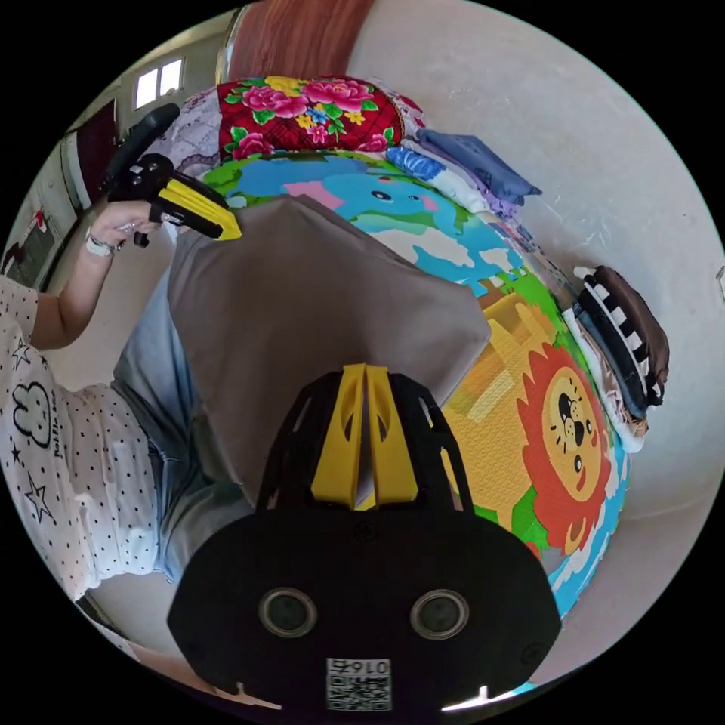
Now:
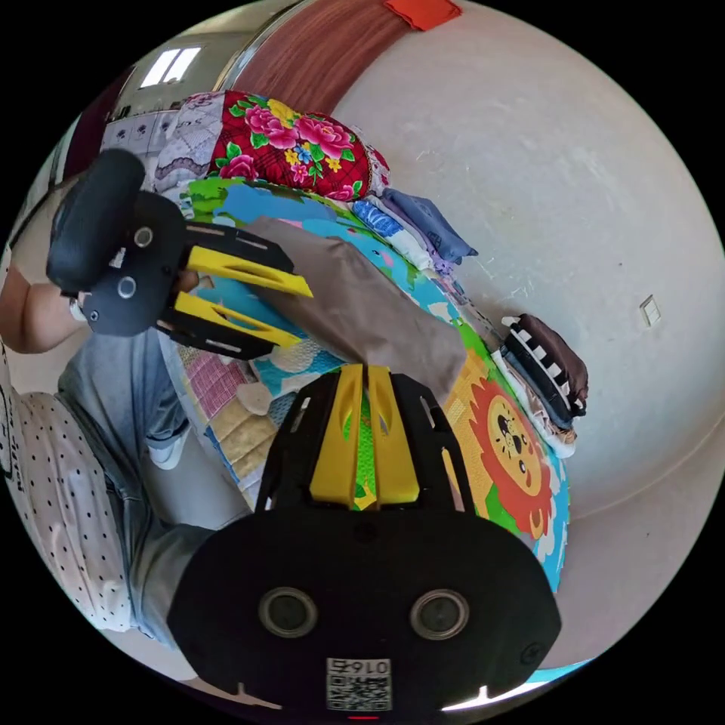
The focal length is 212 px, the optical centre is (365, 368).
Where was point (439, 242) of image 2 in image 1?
[489, 179]
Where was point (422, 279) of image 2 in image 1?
[475, 223]
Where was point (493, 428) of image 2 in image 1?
[550, 411]
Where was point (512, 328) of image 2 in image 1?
[586, 281]
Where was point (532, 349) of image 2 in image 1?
[610, 310]
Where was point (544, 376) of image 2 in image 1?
[622, 347]
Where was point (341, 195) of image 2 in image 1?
[373, 146]
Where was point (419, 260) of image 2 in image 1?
[470, 202]
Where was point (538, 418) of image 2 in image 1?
[611, 400]
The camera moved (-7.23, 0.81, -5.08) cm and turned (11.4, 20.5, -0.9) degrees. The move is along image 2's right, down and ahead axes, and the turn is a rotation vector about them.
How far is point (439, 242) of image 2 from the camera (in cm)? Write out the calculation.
Match in image 1: (489, 179)
Lens distortion: too large to triangulate
Depth ≈ 59.5 cm
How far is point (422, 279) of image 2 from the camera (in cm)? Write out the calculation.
Match in image 1: (475, 223)
Lens distortion: too large to triangulate
Depth ≈ 63.6 cm
